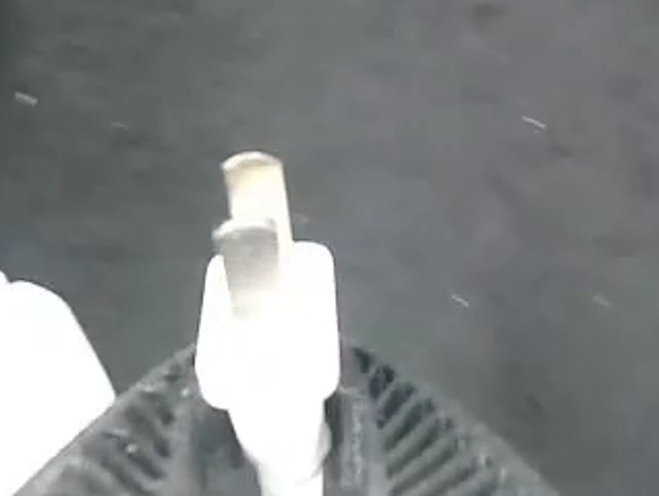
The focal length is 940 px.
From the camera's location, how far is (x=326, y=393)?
0.388 ft

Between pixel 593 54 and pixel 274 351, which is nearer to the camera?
pixel 274 351

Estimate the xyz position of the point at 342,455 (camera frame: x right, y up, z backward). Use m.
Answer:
(0.002, -0.026, -0.117)

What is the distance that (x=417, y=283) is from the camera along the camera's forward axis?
193 millimetres

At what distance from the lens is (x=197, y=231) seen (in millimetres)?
191

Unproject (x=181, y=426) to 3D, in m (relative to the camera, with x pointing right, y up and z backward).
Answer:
(-0.017, -0.020, -0.106)

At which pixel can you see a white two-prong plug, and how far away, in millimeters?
(262, 316), 111 millimeters

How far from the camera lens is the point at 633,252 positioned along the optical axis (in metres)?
0.196

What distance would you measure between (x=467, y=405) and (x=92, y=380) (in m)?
0.074

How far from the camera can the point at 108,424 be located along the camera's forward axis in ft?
0.347

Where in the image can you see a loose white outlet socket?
(11, 414)

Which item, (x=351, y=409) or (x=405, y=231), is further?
(x=405, y=231)

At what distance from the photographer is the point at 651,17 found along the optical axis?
0.661ft

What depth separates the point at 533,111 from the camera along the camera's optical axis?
0.198 meters

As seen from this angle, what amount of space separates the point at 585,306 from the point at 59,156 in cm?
11.2

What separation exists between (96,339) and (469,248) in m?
0.078

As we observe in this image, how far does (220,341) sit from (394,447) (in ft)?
0.082

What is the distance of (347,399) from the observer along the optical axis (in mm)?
117

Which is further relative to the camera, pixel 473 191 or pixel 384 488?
pixel 473 191
